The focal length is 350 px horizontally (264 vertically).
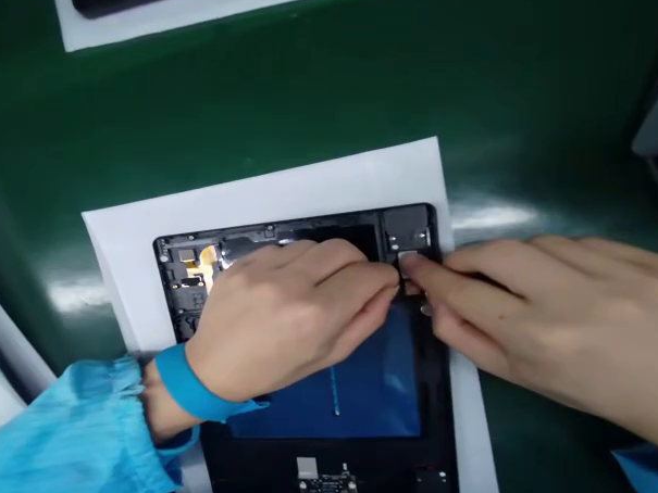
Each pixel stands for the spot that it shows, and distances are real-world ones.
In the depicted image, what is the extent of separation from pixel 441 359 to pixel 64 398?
0.211 m

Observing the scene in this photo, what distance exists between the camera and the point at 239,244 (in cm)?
20.5

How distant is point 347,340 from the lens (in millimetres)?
170

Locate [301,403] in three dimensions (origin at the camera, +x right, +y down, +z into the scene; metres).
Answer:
(-0.016, 0.130, 0.203)

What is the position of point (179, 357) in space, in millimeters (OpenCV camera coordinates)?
(-79, 77, 166)

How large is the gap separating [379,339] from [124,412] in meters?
0.151

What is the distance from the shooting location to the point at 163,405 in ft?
0.498

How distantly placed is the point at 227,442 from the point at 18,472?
11.8 centimetres

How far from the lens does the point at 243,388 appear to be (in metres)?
0.150

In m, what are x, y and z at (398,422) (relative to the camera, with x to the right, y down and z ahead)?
(0.043, 0.140, 0.202)

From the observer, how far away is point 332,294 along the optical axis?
0.145 meters

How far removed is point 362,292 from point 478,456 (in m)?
0.165

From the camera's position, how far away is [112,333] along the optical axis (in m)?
0.208

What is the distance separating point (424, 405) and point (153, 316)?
18.0 centimetres

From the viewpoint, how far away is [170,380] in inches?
6.15

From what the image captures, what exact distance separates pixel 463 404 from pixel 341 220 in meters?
0.156

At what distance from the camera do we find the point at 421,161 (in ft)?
0.673

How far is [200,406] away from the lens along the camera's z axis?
0.153 meters
